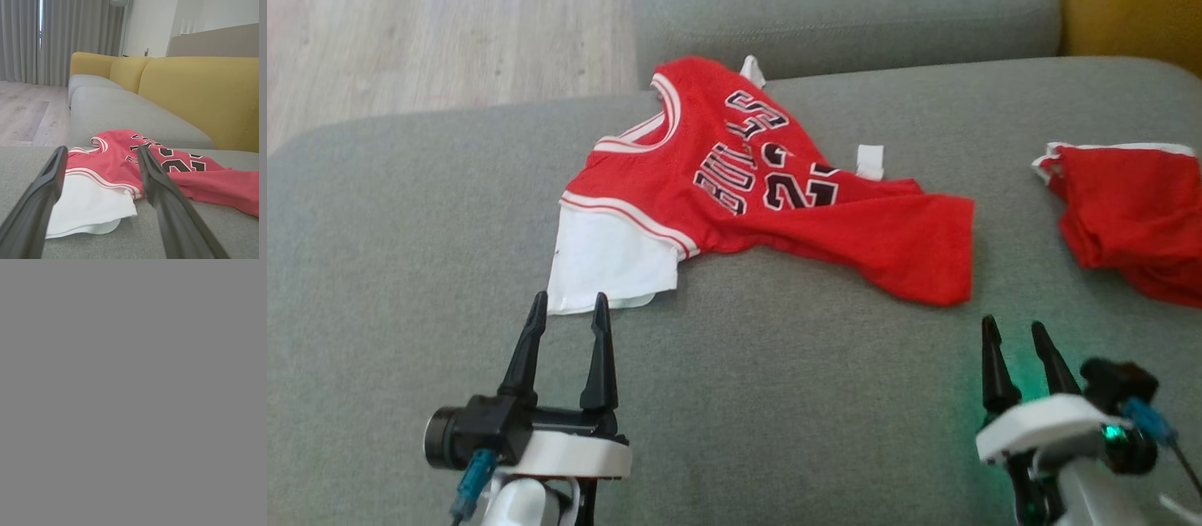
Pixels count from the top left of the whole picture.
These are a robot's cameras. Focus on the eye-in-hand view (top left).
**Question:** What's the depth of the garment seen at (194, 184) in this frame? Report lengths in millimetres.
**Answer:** 284 mm

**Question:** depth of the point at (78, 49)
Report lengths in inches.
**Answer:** 128.1 in

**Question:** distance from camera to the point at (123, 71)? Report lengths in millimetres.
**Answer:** 2075 mm

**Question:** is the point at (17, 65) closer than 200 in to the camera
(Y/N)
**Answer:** Y

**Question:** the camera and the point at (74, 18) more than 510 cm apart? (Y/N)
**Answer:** N

